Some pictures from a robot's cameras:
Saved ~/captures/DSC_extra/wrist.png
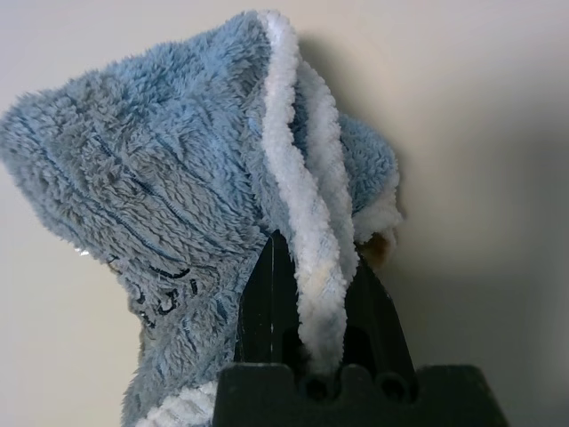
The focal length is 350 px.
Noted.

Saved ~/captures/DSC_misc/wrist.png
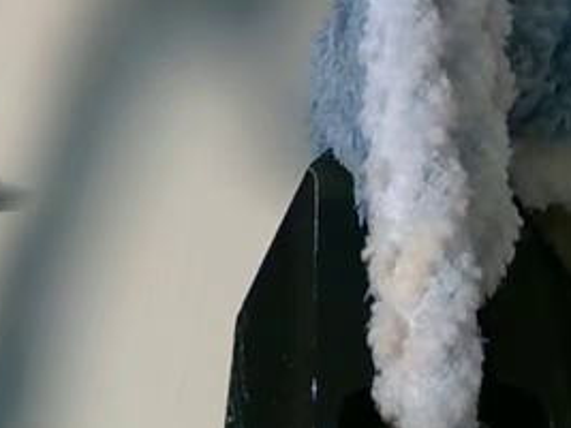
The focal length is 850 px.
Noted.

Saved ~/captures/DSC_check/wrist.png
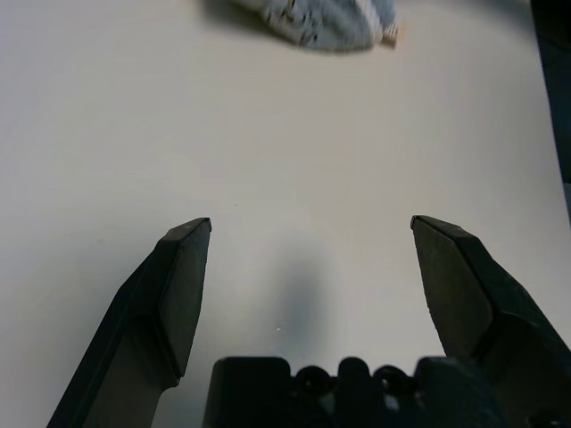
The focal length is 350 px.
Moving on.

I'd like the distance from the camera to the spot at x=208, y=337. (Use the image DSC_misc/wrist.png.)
25.8 centimetres
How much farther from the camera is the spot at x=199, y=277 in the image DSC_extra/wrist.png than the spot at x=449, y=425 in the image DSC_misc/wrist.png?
5.4 centimetres
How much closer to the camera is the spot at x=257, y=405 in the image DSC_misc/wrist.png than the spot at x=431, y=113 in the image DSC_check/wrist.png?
18.9 centimetres
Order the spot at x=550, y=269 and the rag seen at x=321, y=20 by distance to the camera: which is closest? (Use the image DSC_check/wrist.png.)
the spot at x=550, y=269
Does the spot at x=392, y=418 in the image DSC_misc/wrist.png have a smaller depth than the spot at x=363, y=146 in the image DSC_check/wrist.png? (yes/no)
yes
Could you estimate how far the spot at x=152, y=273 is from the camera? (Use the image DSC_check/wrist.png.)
8.5 centimetres
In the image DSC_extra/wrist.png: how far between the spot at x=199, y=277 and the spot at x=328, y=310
6.4 centimetres
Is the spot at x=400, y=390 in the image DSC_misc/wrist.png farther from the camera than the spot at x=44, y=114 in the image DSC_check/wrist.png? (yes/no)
no
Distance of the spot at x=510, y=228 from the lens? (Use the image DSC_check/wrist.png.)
23.2 centimetres
